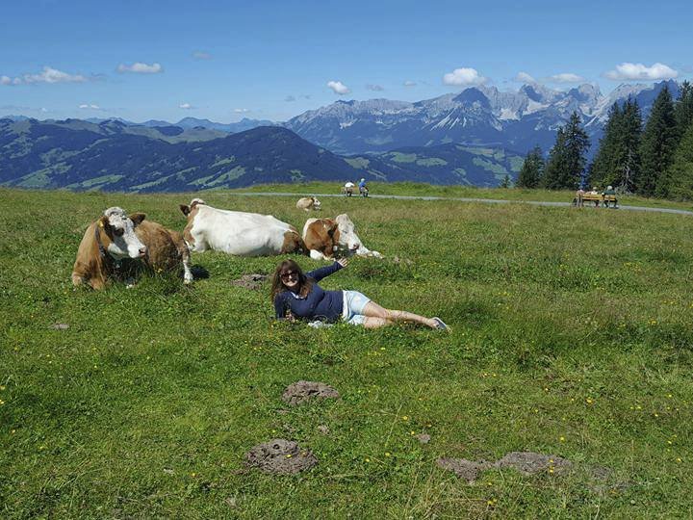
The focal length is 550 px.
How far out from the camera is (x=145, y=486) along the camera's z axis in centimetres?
488

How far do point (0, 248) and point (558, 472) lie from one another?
13.2 meters

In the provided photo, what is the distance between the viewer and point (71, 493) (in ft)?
15.3

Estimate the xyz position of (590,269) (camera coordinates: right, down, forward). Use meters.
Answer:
(6.47, 0.24, 15.26)

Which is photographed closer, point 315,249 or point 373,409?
point 373,409

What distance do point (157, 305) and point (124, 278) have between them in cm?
172

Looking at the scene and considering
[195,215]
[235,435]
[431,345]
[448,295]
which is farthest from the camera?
[195,215]

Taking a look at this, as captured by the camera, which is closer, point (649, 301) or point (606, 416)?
point (606, 416)

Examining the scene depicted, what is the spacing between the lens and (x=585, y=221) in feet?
89.5

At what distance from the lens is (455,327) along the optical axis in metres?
9.27

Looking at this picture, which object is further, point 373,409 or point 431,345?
point 431,345

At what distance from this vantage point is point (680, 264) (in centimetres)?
1706

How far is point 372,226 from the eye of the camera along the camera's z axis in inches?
879

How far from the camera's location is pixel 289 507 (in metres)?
4.79

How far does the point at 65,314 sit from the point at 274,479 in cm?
586

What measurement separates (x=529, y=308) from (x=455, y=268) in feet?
14.4

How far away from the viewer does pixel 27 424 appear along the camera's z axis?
5631 millimetres

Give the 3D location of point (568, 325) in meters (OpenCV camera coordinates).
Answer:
(3.59, 1.06, 9.29)

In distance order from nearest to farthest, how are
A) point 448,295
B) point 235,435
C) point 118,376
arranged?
point 235,435 → point 118,376 → point 448,295

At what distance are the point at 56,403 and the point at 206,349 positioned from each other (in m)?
2.32

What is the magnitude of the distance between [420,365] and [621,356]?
322 cm

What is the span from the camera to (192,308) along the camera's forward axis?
9870 millimetres

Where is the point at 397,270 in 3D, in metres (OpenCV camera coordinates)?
(1.23, 0.25, 13.59)
